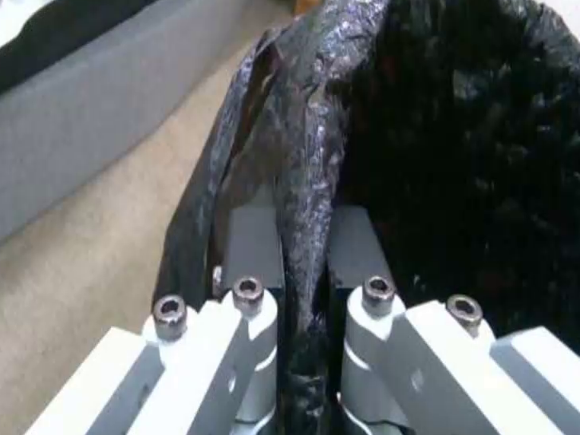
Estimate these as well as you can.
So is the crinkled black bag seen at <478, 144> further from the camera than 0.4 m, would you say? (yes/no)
No.
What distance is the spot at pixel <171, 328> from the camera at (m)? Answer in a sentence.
The camera is 0.083 m from the spot at pixel <171, 328>.
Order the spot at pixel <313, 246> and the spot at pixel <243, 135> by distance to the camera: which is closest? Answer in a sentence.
The closer one is the spot at pixel <313, 246>.
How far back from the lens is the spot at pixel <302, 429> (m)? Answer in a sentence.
Its depth is about 0.101 m.
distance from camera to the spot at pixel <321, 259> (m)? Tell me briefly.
Maybe 0.102 m.
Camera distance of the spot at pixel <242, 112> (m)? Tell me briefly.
Looks like 0.135 m.
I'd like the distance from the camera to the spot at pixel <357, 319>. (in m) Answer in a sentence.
The spot at pixel <357, 319> sits about 0.091 m away.
